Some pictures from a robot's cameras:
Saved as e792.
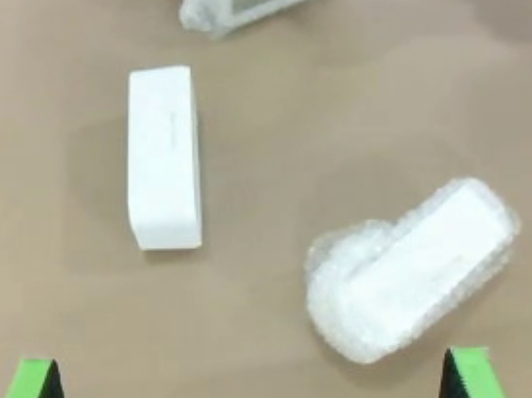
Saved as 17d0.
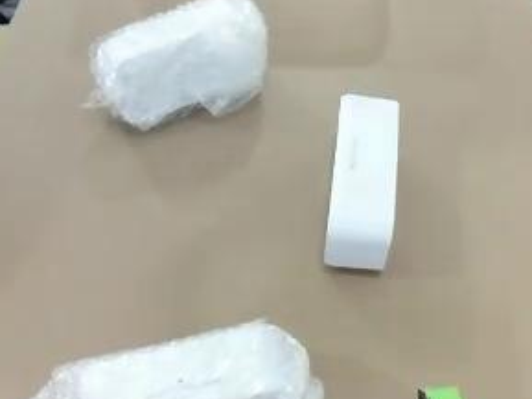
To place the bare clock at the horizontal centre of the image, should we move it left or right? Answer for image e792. right
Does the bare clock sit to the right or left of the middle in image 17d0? right
